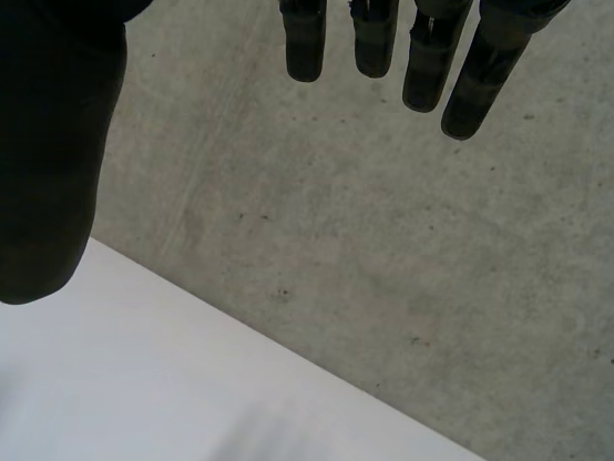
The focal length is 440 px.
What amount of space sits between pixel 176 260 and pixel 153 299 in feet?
0.295

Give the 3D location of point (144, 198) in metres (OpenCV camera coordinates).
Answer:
(-0.264, -0.051, 0.700)

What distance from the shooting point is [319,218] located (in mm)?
643

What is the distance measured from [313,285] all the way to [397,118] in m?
0.268

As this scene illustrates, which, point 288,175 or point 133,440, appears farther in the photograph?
point 288,175

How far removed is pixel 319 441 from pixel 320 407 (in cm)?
5.9

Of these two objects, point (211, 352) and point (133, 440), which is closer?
point (133, 440)

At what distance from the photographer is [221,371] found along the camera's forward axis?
54.7cm

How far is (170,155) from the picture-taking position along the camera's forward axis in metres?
0.682

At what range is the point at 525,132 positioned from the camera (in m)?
0.573

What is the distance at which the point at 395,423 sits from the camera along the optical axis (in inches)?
24.05

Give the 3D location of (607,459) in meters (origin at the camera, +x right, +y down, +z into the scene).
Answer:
(0.403, 0.307, 0.596)

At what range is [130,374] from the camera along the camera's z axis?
0.468 metres

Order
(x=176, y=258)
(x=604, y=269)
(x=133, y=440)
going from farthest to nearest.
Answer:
(x=176, y=258) → (x=604, y=269) → (x=133, y=440)

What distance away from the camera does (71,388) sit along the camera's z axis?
0.416 metres

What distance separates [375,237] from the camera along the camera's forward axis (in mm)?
630

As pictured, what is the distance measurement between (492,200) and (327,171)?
0.226m

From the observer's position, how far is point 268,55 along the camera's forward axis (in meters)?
0.633

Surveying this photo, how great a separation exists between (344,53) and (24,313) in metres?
0.521

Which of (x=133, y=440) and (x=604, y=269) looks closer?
(x=133, y=440)

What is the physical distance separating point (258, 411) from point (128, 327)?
194mm

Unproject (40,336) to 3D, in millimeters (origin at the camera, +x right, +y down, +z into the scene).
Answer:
(-289, 115, 457)

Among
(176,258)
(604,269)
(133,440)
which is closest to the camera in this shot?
(133,440)
